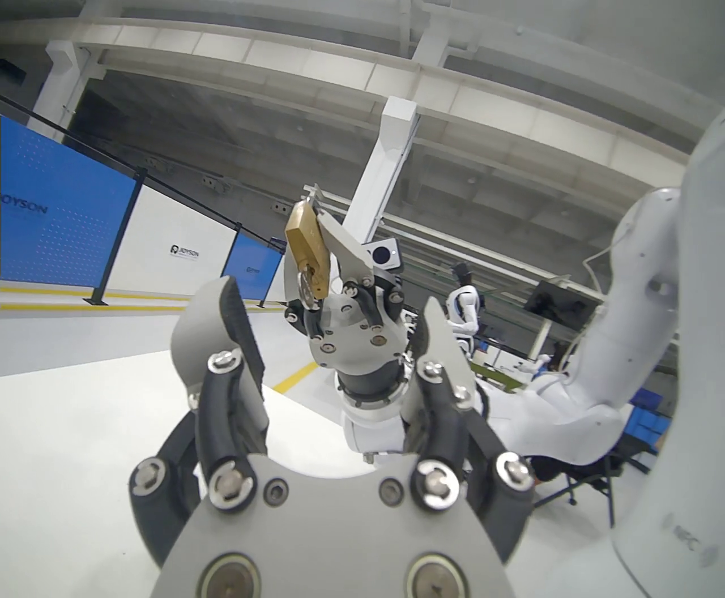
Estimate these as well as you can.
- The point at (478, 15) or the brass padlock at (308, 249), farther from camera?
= point at (478, 15)
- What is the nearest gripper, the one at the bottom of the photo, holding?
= The nearest gripper isn't holding anything.
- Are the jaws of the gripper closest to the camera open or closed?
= Wide open
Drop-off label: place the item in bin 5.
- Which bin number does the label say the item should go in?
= Bin 5
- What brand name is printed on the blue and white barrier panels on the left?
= Joyson
